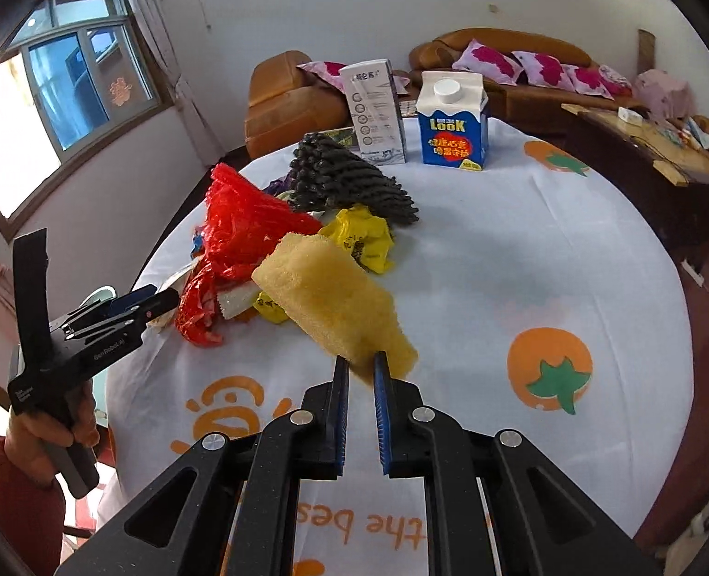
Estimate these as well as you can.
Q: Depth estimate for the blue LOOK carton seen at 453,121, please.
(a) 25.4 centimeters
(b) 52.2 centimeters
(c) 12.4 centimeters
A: (a) 25.4 centimeters
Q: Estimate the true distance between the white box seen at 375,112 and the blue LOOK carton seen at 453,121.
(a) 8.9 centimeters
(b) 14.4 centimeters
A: (a) 8.9 centimeters
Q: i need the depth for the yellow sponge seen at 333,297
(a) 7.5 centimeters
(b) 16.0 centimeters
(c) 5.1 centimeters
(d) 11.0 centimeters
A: (d) 11.0 centimeters
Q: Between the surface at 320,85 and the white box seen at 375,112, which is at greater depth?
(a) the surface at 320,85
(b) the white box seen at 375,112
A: (a) the surface at 320,85
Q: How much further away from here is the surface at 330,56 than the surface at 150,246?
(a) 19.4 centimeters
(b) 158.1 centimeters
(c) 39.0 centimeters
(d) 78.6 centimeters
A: (c) 39.0 centimeters
